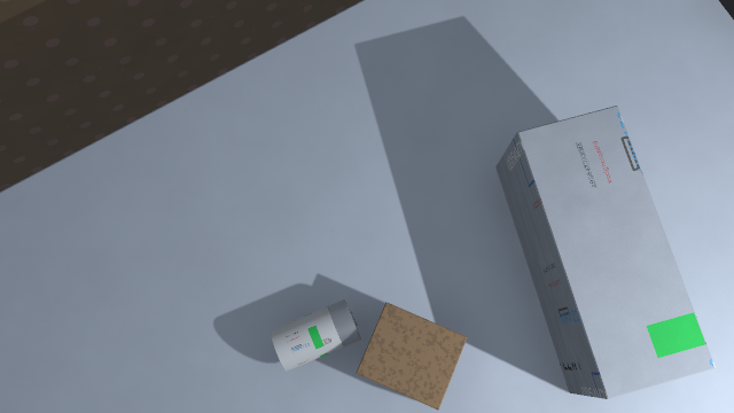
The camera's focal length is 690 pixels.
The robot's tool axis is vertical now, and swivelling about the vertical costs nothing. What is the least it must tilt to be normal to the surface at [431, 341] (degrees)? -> 0°
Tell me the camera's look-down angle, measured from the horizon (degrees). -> 77°
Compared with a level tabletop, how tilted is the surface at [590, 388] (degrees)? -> 90°
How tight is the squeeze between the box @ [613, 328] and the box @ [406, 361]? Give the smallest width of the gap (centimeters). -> 6.7 cm
